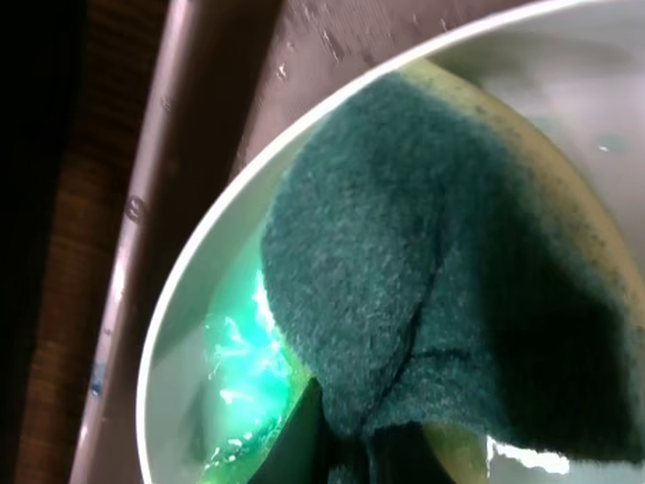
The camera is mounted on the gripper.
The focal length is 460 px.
- Tell me how far it is between the point at (311, 431) and the point at (297, 84). I need it in cm. Format: JSON
- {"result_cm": 6.5}
- Tell me how far it is between the point at (200, 14) and the point at (516, 18). I need it in cm. Format: JSON
- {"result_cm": 5.9}
- Tell me how far it is between the point at (154, 354) and the point at (409, 255). I need it in cm. Format: JSON
- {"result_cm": 6.4}
- Tell me how far into the scene the point at (409, 255) sits, measured from the camera. I need it in cm. Format: JSON
- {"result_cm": 9.3}
- I need to know: is the point at (202, 432) nearer the camera than the point at (311, 431) is? Format: JSON
- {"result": false}
- Depth of the point at (200, 14) from the viewer? I need it in cm. Format: JSON
- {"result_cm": 8.9}
